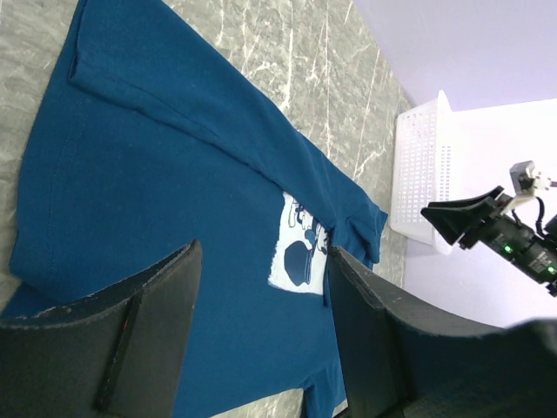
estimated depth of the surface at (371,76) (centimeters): 67
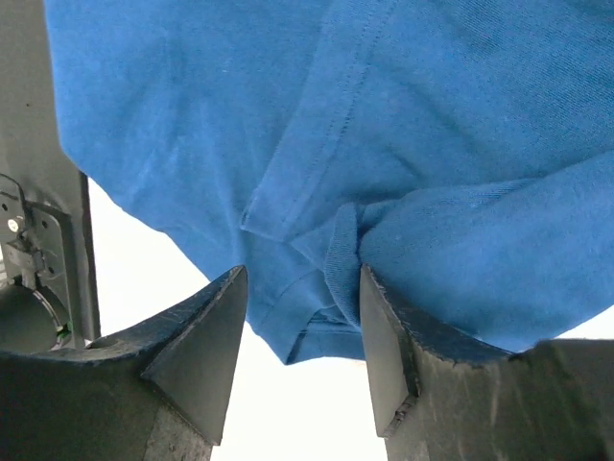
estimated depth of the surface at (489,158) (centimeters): 15
